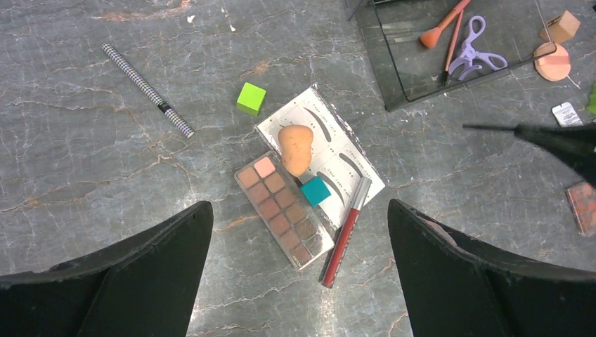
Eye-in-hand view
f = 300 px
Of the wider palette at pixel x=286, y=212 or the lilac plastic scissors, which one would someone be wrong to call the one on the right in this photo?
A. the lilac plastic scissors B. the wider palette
B
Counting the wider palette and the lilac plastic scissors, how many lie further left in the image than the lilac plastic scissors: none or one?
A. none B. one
B
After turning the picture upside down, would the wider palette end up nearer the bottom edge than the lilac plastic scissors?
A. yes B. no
B
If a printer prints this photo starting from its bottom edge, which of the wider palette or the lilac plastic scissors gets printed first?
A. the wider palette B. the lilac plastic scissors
A
